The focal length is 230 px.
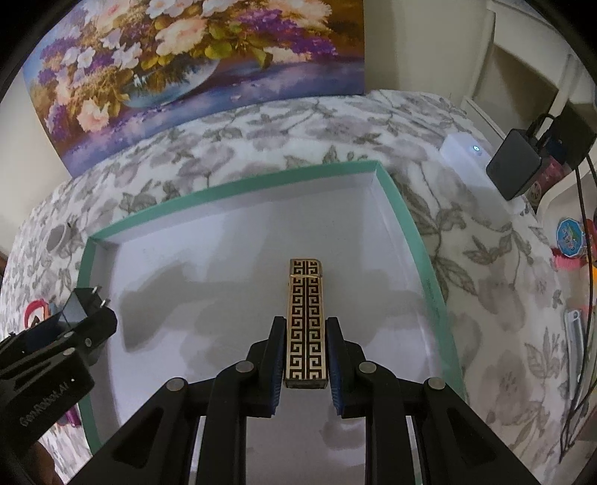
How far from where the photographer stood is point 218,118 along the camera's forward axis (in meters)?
0.26

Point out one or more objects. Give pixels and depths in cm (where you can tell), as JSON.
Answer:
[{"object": "slim gold-and-black key-patterned case", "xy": [306, 317], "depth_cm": 11.1}, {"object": "black charger", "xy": [515, 164]}, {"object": "box floor", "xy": [224, 261], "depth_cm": 16.8}]

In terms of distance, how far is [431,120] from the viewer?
0.24m

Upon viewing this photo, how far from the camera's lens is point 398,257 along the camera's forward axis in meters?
0.16

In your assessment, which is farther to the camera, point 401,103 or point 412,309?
point 401,103

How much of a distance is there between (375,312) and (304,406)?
7.8 cm

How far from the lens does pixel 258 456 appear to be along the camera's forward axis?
4.42 inches

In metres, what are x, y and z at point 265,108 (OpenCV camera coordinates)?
(-0.050, -0.212, 0.260)

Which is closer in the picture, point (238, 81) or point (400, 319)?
point (400, 319)

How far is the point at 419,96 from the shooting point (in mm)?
272

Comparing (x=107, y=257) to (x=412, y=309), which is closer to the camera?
(x=412, y=309)

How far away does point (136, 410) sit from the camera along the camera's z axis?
12.3cm

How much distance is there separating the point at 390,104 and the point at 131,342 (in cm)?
41.6

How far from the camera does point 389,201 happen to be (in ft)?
0.54

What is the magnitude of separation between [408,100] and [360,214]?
0.857 ft

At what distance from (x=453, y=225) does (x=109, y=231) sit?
0.33 metres

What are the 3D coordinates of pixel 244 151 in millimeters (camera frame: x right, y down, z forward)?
(-62, -121, 222)

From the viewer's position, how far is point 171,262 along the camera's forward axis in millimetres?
171
